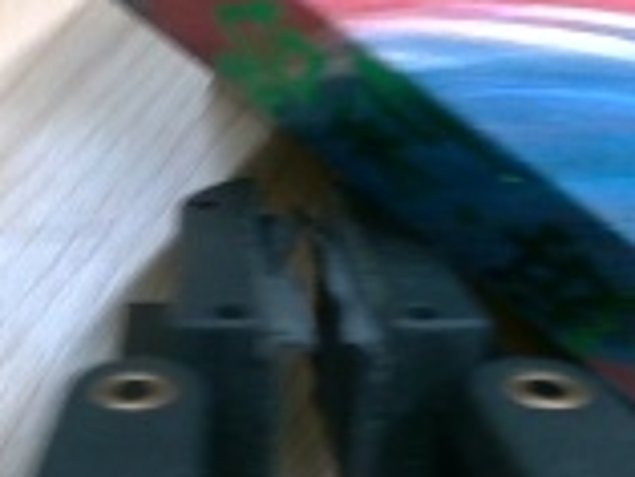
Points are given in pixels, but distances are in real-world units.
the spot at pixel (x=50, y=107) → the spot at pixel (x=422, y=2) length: 0.080 m
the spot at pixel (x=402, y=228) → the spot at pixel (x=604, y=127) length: 0.022 m
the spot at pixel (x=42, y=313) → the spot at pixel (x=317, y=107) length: 0.057 m
